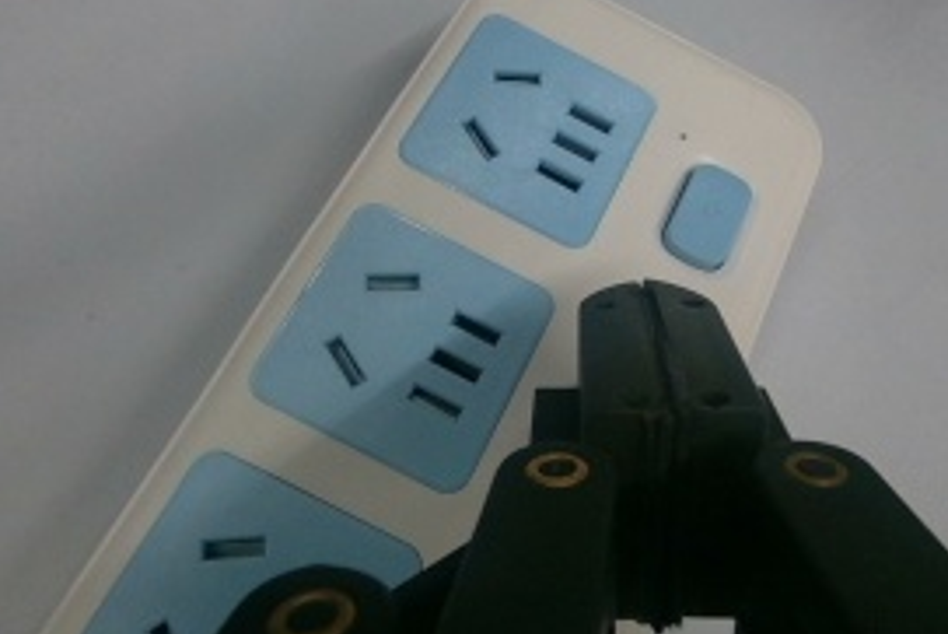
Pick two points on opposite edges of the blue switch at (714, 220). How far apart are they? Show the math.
Physical size ≈ 1.2 cm
Edge pixels: (674, 203), (741, 232)
Size in the image = √((741 - 674)² + (232 - 203)²) = 73 px
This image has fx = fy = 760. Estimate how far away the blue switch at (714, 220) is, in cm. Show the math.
Distance = focal length · physical size / size in the image = 760 · 1.2 / 73 = 12.5 cm
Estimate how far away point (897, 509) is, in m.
0.066
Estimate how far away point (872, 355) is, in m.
0.161
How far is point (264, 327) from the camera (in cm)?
10.9
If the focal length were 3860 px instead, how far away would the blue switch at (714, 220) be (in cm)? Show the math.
Distance = focal length · physical size / size in the image = 3860 · 1.2 / 73 = 63.5 cm
